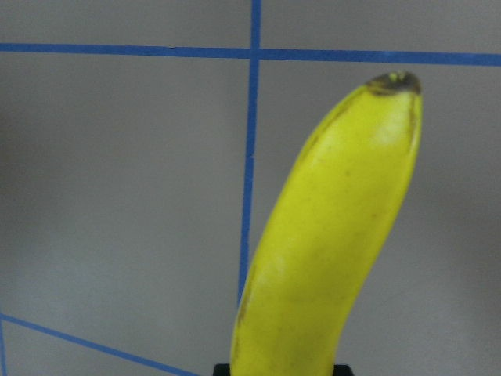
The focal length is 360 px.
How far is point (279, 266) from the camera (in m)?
0.109
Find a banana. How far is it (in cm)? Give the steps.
Pixel: (334, 213)
Edge pixels: (276, 206), (380, 248)
Size in the image = sqrt((380 - 276)^2 + (248 - 206)^2) = 112 px
Real size: about 3.4 cm
Distance = focal length * real size / size in the image = 360 * 3.4 / 112 = 10.9 cm
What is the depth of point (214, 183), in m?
0.404
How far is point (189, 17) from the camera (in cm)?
37.6
